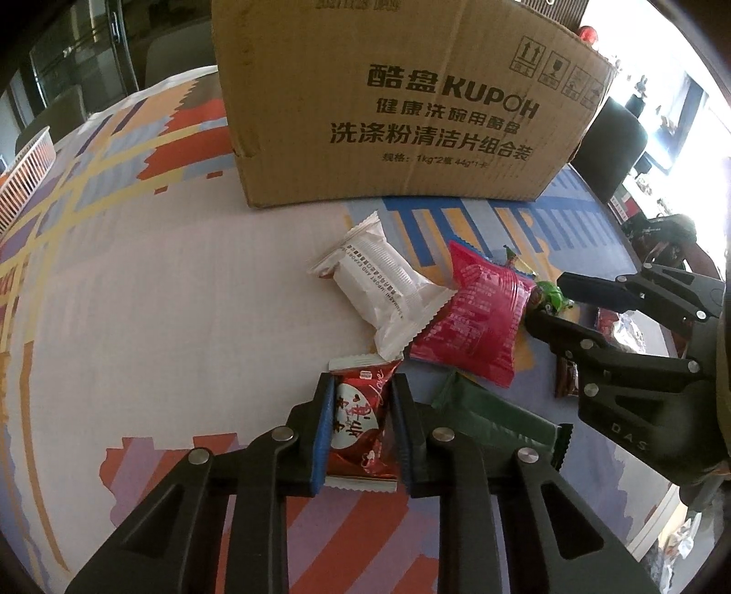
(1) How far would I have to move to get from the red snack packet at 361,425 to the pink packet at 475,320 in a straight line in centimetres? Number only.
Solution: 6.8
(2) Report the depth value at the red snack packet at 361,425. Report lengths in centimetres. Number only.
Solution: 10.5
(3) If you measured straight from the point at 568,473 to the point at 323,128 with a ruler, what would you get in centimetres? Number only.
Solution: 23.8
(4) What distance separates the pink packet at 475,320 from the camera in centimetres? Number only.
Solution: 12.1
